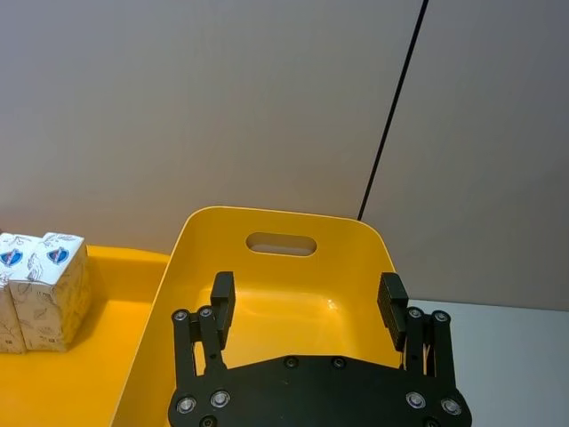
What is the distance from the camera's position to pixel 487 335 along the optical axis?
1.410ft

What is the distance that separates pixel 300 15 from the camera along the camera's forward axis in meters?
0.268

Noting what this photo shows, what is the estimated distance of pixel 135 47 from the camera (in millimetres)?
281

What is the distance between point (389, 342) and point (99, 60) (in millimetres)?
349

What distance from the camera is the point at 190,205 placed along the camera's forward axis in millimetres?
373

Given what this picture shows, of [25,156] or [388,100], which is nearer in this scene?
[388,100]

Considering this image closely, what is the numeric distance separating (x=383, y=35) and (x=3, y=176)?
38.5 cm

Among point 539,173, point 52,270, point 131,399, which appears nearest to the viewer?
point 131,399

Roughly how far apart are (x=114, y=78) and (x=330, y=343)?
1.119 ft

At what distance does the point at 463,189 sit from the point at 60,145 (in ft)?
1.325

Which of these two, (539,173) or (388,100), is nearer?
(388,100)

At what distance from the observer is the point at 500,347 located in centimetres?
41.9

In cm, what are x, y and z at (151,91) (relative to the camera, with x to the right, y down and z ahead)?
(-11.7, -10.6, 30.1)

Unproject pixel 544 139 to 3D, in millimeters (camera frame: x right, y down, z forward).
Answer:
(245, -70, 328)

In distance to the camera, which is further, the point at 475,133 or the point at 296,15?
the point at 475,133

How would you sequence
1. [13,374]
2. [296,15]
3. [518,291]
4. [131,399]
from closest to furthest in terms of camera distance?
[131,399], [296,15], [13,374], [518,291]

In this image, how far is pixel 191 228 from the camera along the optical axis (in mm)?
356

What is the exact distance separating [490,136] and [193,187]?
0.961 feet

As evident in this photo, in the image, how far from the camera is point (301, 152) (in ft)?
1.107

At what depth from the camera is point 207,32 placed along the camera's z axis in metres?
0.275

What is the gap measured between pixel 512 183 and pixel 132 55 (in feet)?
1.245

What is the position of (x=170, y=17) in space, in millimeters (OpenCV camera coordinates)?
(-90, -152, 269)

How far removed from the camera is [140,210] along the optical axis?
37.5cm
